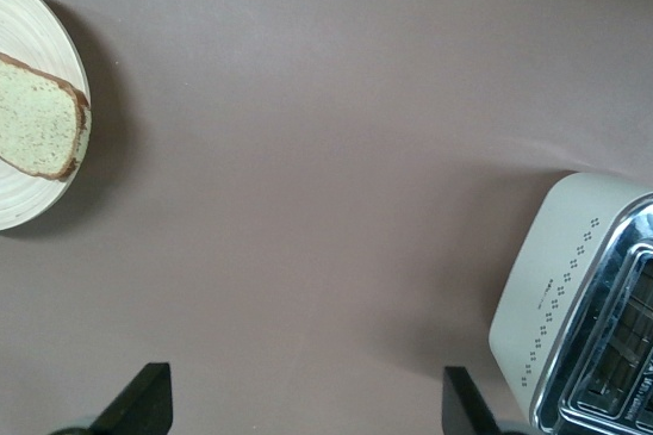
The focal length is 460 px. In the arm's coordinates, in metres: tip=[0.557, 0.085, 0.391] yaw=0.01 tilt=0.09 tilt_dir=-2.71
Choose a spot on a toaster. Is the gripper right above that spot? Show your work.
Toaster: at (608, 333)
Where the gripper would land: (356, 208)
Gap right in the image ~ 0.212 m
Gap up in the image ~ -0.075 m
Image right, in the arm's axes = (cos(yaw), sin(yaw)) = (cos(0.01), sin(0.01)) = (1.000, 0.010)
Image up, in the arm's axes = (-sin(yaw), cos(yaw)) = (-0.010, 1.000)
Move = gap right * image right + gap up * image up = 0.212 * (1.000, 0.010) + (-0.075) * (-0.010, 1.000) = (0.213, -0.073) m
New position = tip + move = (0.557, 0.085) + (0.213, -0.073) = (0.770, 0.012) m
Distance to move = sqrt(0.213**2 + (-0.073)**2) = 0.225 m
Lined up (within 0.02 m)? 0.225 >= 0.02, so no
